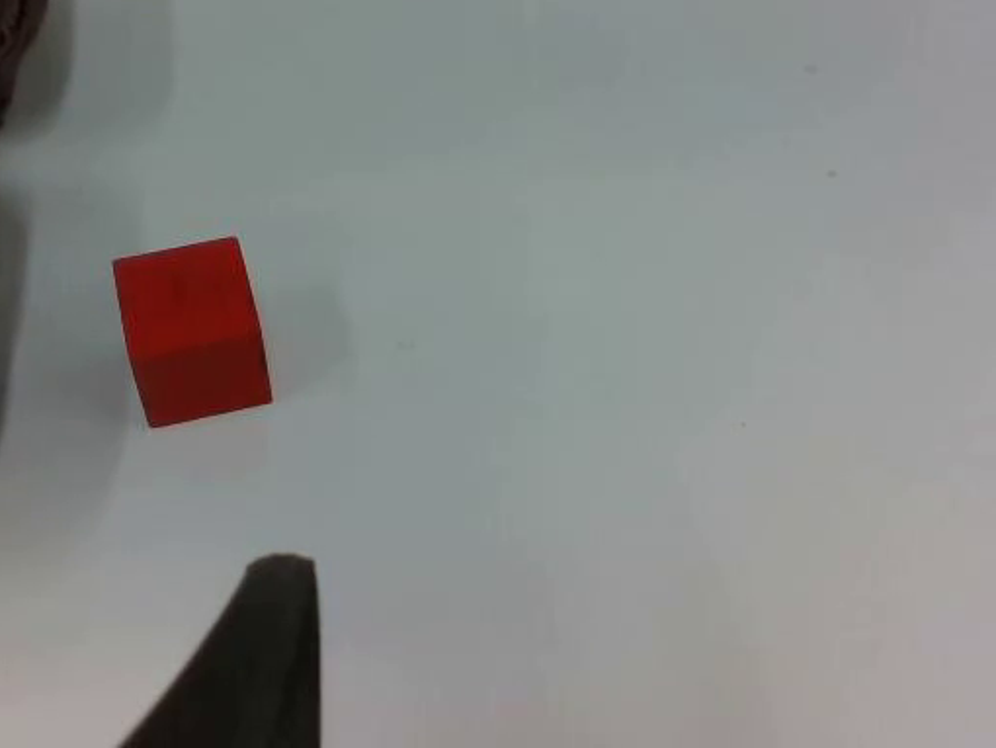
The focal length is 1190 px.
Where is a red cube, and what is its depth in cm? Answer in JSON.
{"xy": [190, 331], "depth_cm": 43.2}
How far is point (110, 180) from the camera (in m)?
0.552
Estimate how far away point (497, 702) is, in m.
0.391
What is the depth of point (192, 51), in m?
0.612
